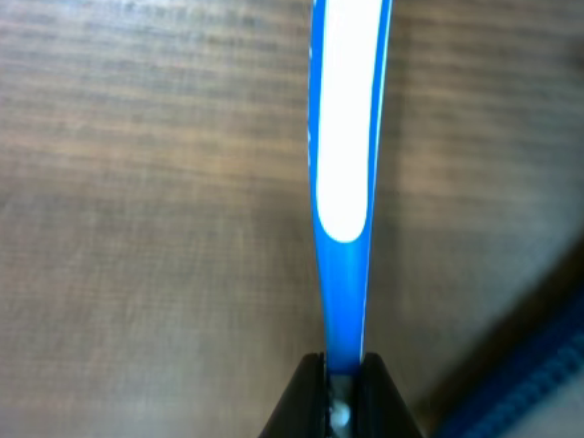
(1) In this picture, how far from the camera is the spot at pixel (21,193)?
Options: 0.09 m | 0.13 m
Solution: 0.09 m
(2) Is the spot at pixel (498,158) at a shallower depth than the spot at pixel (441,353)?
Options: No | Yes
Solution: Yes
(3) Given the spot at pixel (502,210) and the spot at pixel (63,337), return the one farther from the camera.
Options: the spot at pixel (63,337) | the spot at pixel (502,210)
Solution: the spot at pixel (63,337)
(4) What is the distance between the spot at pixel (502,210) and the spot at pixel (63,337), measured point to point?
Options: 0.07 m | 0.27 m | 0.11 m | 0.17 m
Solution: 0.11 m
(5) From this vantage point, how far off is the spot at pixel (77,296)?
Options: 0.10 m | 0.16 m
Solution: 0.10 m
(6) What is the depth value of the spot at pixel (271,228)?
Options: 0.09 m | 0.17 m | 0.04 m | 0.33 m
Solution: 0.09 m
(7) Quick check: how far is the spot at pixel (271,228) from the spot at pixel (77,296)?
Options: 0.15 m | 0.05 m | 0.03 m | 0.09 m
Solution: 0.05 m
